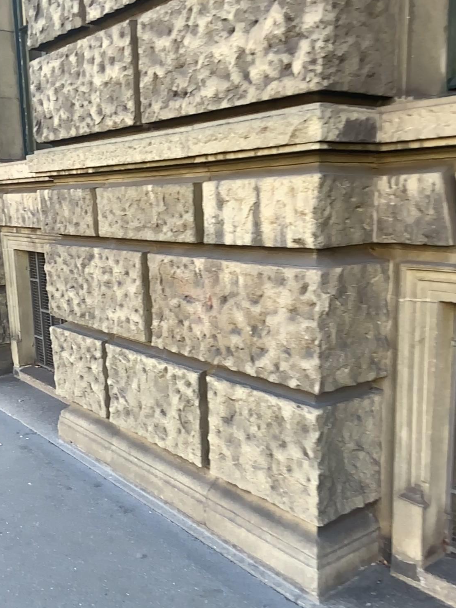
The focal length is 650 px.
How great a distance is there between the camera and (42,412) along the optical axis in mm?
4755

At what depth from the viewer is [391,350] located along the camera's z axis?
8.02 ft

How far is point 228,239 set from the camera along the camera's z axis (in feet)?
8.41

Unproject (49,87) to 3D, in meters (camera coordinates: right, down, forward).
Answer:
(-0.97, -1.17, 3.54)

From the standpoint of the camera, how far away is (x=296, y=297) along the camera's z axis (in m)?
2.31

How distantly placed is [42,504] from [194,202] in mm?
1728

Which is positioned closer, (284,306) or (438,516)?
(284,306)

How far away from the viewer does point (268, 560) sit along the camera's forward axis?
2.60m

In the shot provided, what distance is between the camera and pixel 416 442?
2455mm

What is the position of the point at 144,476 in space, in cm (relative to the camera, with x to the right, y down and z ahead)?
(-42, 88, 329)

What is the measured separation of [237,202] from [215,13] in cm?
70

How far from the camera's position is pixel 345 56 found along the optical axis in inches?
87.6

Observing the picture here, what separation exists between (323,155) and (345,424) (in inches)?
39.4

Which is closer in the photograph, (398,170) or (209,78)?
(398,170)

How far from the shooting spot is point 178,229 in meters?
2.82

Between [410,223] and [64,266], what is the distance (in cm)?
210

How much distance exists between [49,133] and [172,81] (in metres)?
1.13

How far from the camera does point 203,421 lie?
9.37 ft

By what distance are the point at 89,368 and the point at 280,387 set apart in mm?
1570

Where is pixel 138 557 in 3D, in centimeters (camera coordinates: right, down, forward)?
(-38, 109, 276)
